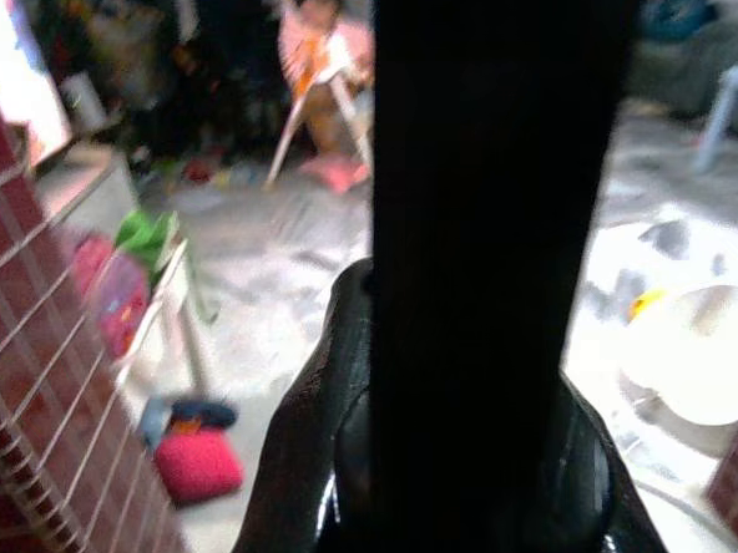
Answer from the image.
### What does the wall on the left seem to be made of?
Dark red tiles with pale grout

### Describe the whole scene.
A large black shape runs down the middle of a blurry view into a messy room with a grey and white floor. On the left are reddish tiles, a green cloth and some pink and red items, while a round white object sits on the right. In the background, something pink and orange is on a pale-legged stand or chair amid dark clutter.

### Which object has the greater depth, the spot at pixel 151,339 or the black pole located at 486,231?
Of the spot at pixel 151,339 and the black pole located at 486,231, the more distant from the viewpoint is the spot at pixel 151,339.

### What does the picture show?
A blurry view of a cluttered room, with a large dark object blocking the middle and colourful items scattered around a pale floor.

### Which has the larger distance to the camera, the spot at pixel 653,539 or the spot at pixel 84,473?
As for the spot at pixel 653,539 and the spot at pixel 84,473, the farther away is the spot at pixel 84,473.

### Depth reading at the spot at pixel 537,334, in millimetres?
The depth at the spot at pixel 537,334 is 58 millimeters.

